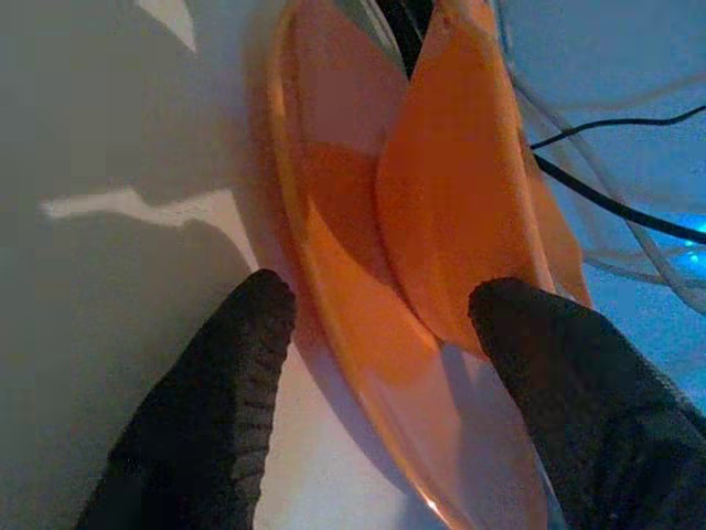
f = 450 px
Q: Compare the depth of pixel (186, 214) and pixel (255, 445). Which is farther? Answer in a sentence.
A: Pixel (186, 214) lies farther out.
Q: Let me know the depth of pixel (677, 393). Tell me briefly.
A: Close to 6 cm.
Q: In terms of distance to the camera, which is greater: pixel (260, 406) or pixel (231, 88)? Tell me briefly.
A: Pixel (231, 88), I'd say.
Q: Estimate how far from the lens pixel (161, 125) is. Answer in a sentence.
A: I'd say 10 cm.
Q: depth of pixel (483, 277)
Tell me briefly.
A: 11 cm or so.
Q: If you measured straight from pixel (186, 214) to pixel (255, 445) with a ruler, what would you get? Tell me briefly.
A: roughly 5 cm
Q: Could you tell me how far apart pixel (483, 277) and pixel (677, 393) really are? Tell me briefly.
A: Around 5 cm, point to point.
